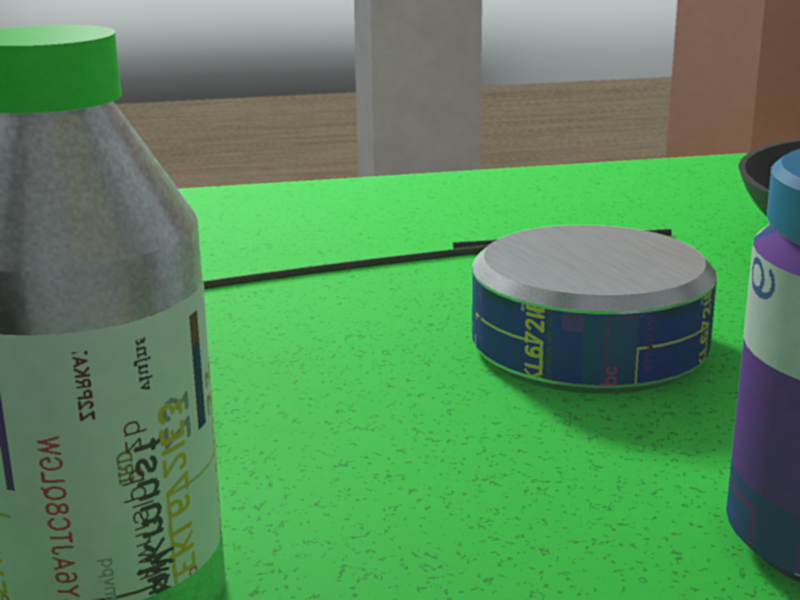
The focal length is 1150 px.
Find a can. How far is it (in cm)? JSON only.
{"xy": [593, 308], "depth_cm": 36.8}
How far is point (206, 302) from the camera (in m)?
0.466
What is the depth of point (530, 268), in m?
0.394
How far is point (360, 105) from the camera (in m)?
2.794
